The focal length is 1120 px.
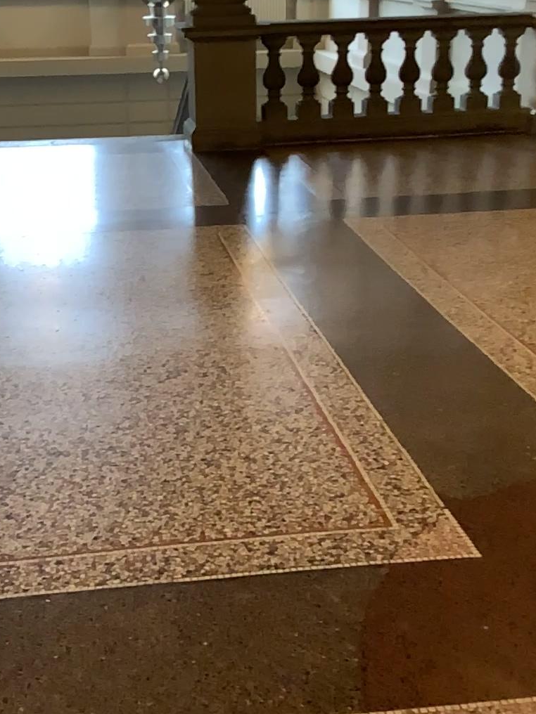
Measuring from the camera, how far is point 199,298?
16.3ft

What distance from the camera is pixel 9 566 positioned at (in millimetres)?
2825

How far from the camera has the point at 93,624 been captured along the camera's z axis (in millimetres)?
2593

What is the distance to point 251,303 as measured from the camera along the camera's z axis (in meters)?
4.89

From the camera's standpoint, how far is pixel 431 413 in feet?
12.3

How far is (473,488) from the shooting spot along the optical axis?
326cm

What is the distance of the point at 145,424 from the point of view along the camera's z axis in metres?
3.67

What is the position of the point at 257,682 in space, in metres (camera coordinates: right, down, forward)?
(-0.02, 0.70, 2.39)

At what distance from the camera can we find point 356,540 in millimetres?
2964

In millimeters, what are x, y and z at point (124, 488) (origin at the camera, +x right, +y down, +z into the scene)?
(-415, 381, 3242)

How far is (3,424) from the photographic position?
12.0 ft

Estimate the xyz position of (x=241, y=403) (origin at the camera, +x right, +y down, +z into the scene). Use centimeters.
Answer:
(-9, 16, 384)
